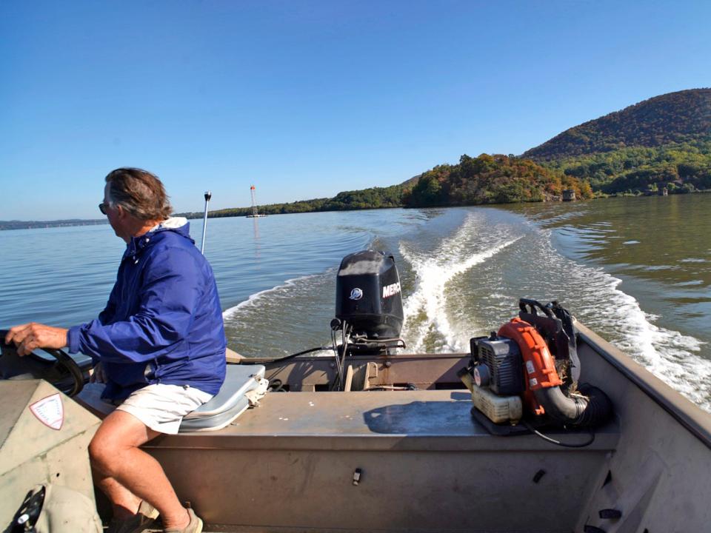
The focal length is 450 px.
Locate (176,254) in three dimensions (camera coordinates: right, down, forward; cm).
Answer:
(-79, -5, 197)

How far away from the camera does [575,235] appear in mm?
15938

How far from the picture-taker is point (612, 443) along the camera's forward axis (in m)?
1.92

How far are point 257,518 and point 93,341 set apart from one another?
114 centimetres

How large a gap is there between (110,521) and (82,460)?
0.59m

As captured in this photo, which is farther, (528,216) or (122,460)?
(528,216)

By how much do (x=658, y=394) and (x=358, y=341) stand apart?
237 centimetres

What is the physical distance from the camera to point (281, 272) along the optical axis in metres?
12.4

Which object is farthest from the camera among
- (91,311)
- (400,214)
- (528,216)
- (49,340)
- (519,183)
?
(519,183)

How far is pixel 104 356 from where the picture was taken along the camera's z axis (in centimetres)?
183

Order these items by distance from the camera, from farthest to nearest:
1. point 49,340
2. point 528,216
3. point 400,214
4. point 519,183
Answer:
point 519,183 > point 400,214 > point 528,216 > point 49,340

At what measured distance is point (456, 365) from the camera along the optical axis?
3422 millimetres

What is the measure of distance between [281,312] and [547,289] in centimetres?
486

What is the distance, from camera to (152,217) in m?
2.11

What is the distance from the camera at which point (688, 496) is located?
1521 millimetres

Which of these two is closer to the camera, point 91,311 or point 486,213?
point 91,311

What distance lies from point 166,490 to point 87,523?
1.13 feet

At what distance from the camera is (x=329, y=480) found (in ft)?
6.70

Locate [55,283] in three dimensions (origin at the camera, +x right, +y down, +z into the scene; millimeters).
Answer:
(-8184, 454, 12141)

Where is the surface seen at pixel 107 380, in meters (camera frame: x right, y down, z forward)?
(-1.43, 0.66, 2.57)

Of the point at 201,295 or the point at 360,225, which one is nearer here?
the point at 201,295

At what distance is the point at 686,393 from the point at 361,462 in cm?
380

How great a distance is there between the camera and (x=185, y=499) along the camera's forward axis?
2.17 m
